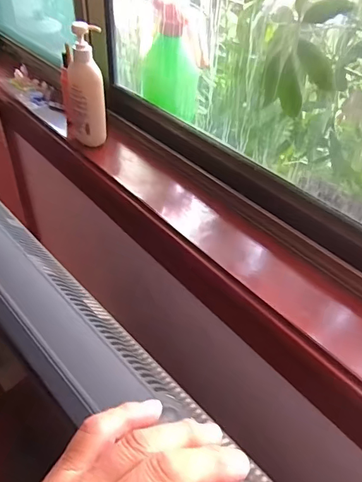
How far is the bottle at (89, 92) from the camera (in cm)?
75.2
